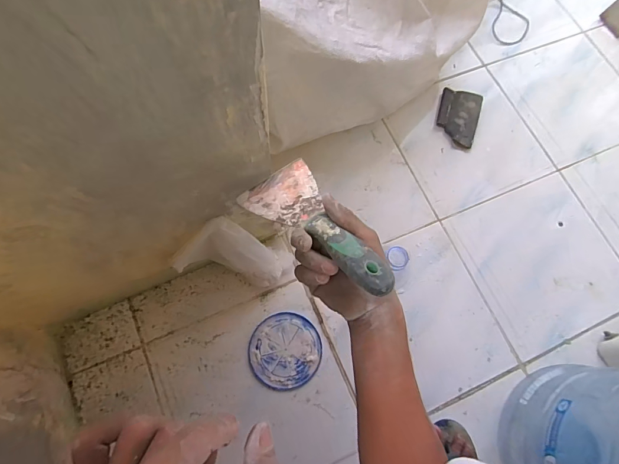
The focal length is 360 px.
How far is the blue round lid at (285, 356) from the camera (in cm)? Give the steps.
Edges: (285, 311), (285, 391)
True size ≈ 14.1 cm
Size in pixels = 391 - 311 = 80 px
Distance = focal length × true size / size in pixels = 360 × 14.1 / 80 = 63.5 cm
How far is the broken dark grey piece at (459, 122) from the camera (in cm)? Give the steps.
Edges: (469, 91), (457, 146)
True size ≈ 12.4 cm
Size in pixels = √((469 - 457)² + (146 - 91)²) = 56 px
Distance = focal length × true size / size in pixels = 360 × 12.4 / 56 = 79.7 cm
